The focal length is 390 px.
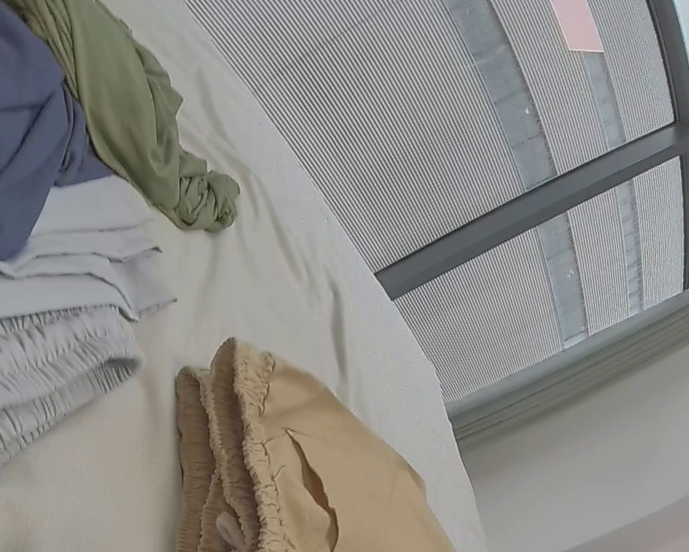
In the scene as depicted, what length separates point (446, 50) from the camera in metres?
1.360

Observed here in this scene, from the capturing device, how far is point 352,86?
139.5 cm

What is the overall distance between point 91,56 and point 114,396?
22.2 centimetres

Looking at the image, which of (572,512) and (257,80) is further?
(572,512)

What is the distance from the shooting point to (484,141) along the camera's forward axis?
1528mm

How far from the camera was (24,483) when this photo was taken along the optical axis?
0.324 feet

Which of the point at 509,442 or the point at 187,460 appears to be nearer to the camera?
the point at 187,460

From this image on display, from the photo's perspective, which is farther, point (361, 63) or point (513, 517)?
point (513, 517)

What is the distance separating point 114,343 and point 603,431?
231.1cm

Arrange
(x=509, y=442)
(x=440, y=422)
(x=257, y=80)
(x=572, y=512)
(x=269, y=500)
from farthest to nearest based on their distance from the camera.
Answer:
(x=509, y=442) → (x=572, y=512) → (x=257, y=80) → (x=440, y=422) → (x=269, y=500)

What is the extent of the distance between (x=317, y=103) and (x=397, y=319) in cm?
83.2

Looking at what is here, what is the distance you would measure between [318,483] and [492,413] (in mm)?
2005

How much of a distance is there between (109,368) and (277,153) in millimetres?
819

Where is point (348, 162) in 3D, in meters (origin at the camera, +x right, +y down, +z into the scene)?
(0.019, -0.442, 1.524)

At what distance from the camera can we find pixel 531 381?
1.879 meters

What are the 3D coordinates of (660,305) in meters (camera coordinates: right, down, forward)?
(1.714, 0.062, 1.792)

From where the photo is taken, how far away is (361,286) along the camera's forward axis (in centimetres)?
95.2

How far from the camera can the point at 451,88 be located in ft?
4.678

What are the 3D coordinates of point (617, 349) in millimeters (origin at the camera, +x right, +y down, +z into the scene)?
(1447, 310, 1795)

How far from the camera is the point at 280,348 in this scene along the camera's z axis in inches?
14.37

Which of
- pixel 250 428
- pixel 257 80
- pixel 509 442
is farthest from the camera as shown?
pixel 509 442

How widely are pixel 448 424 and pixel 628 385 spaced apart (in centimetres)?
137.0

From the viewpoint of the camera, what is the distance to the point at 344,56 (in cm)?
134.4
